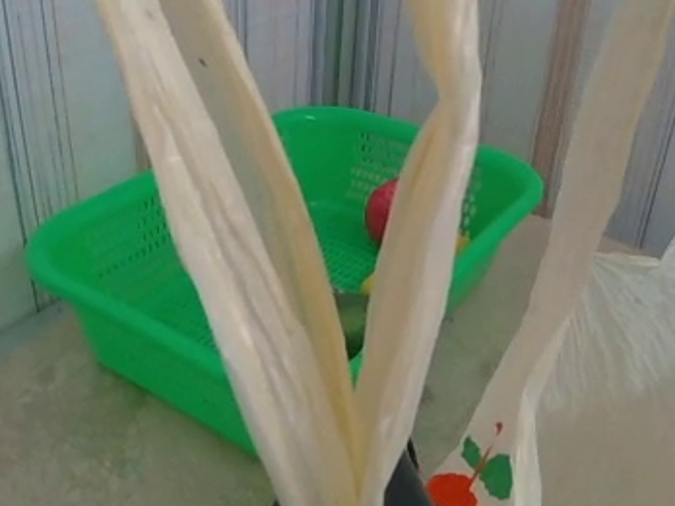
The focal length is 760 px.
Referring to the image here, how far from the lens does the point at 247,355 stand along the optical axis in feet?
0.26

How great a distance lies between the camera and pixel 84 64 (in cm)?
59.2

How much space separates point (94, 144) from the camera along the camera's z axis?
628mm

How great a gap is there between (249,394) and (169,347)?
1.193 feet

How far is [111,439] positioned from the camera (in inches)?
19.49

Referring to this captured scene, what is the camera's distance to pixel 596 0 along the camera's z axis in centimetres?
71.9

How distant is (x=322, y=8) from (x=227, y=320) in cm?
81.4

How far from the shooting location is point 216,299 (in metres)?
0.08

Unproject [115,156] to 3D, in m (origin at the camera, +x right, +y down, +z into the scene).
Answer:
(-0.193, -0.085, 0.652)

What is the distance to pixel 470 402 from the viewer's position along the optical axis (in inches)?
21.24

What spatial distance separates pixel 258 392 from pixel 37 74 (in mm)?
547

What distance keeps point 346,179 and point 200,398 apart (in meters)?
0.34

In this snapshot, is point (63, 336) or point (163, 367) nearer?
point (163, 367)

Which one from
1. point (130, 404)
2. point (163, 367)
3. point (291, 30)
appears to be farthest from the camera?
point (291, 30)

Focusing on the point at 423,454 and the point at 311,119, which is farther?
the point at 311,119

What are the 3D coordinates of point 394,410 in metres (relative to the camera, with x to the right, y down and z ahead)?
(0.006, 0.017, 0.085)

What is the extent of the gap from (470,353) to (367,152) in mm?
240

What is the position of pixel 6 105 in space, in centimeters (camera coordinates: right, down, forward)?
(-24.2, -10.8, 54.4)

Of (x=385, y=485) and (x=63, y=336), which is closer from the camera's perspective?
(x=385, y=485)

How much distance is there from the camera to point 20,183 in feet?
1.89

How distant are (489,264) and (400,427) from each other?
23.01 inches

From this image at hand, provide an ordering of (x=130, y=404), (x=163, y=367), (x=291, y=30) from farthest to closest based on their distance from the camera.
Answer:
1. (x=291, y=30)
2. (x=130, y=404)
3. (x=163, y=367)

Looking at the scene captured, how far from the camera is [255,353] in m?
0.08
